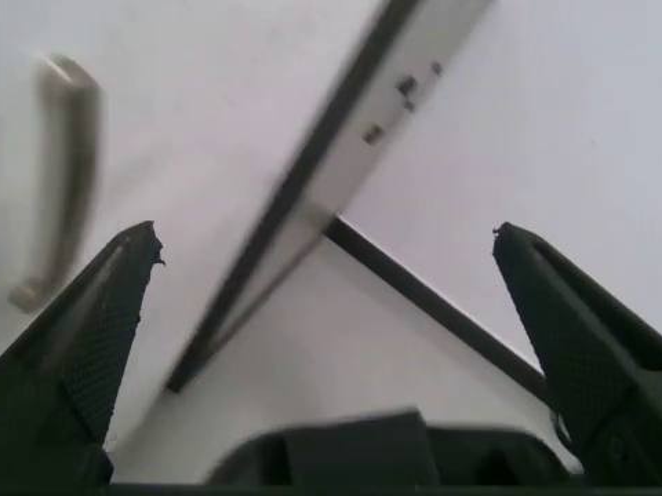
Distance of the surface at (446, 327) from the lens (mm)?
1263
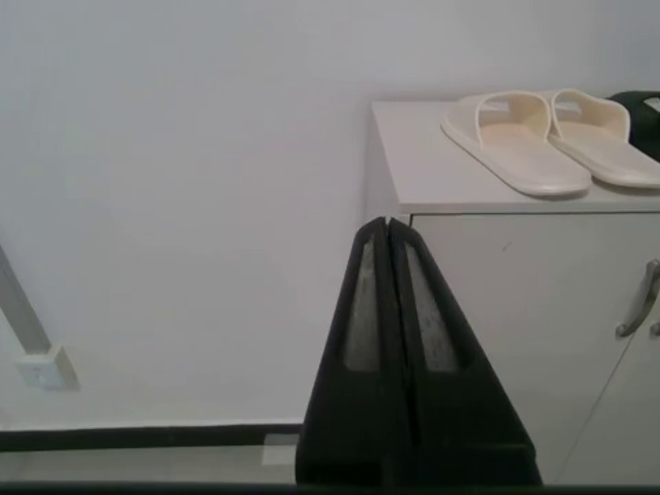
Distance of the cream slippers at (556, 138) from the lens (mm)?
371
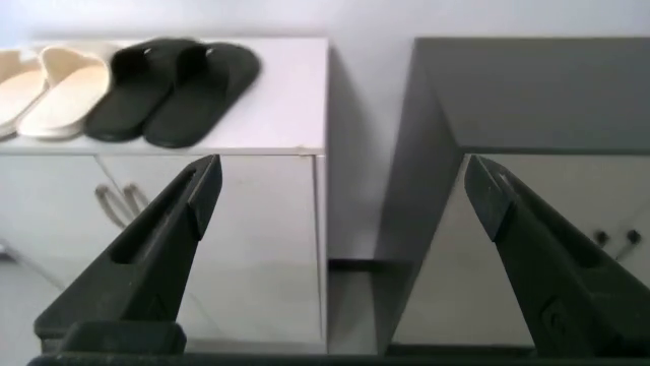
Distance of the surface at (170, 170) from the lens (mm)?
374
